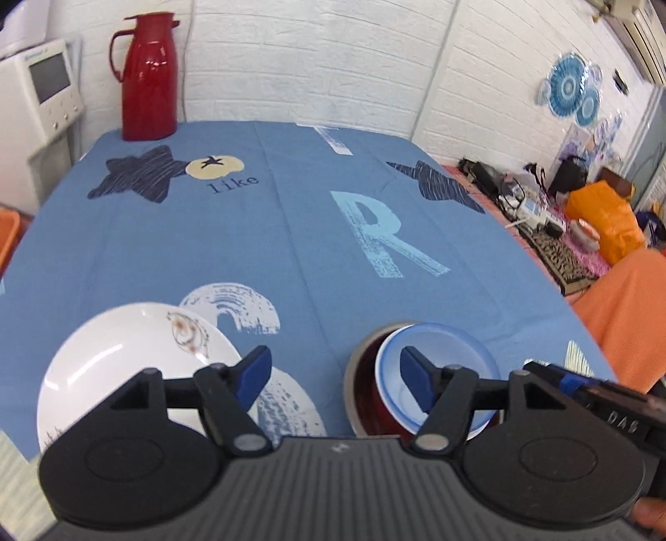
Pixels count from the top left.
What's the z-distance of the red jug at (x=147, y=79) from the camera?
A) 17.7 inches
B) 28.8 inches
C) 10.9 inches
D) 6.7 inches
A
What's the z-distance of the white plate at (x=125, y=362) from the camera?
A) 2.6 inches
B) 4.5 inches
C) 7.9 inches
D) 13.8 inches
C
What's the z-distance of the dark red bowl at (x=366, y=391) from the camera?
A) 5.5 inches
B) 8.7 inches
B
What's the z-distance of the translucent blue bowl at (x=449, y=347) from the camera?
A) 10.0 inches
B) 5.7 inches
A
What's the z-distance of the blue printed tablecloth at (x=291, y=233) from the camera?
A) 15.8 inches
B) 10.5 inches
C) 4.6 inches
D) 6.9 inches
A
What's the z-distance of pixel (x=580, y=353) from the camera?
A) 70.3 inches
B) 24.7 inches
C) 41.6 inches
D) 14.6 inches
D
